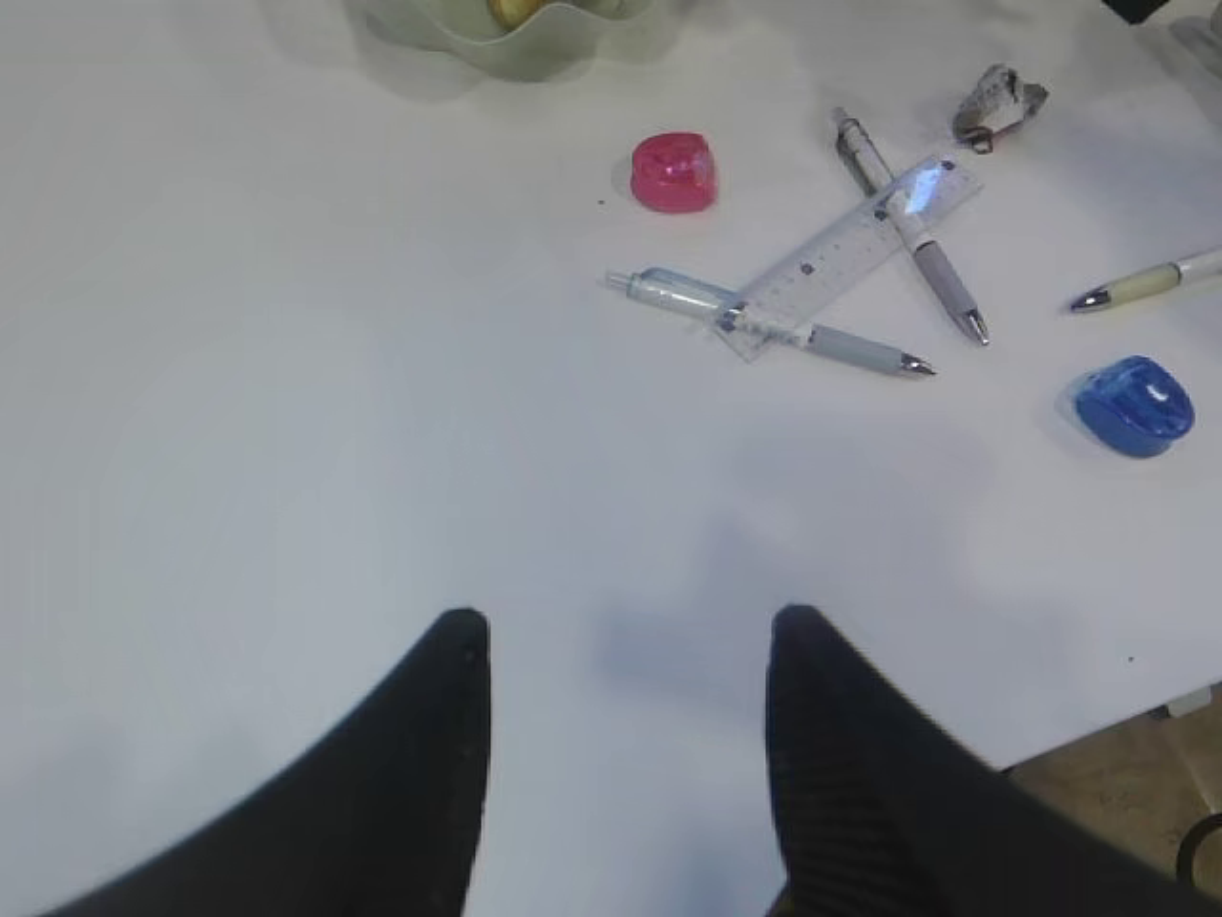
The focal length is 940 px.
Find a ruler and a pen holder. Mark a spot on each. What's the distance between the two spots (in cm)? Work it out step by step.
Ruler: at (829, 262), depth ≈ 43.1 cm
Pen holder: at (482, 39), depth ≈ 48.7 cm
Gap across the image ≈ 20.8 cm
Depth gap = 48.7 − 43.1 = 5.6 cm
Distance = √(gap across the image² + depth gap²) = √(20.8² + 5.6²) = 21.5 cm
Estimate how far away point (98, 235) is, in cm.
42.8
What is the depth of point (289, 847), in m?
0.069
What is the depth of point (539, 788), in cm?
32.5
